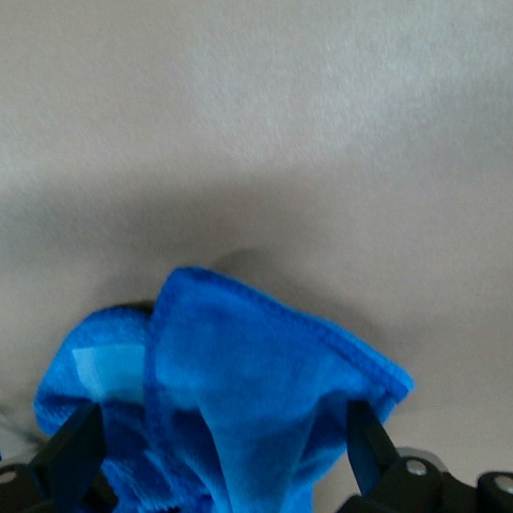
the fabric seen at (250, 363) alignment move from the tool axis:
0 in to the right and 1 in up.
camera range to the fabric seen at (250, 363):
5 in.
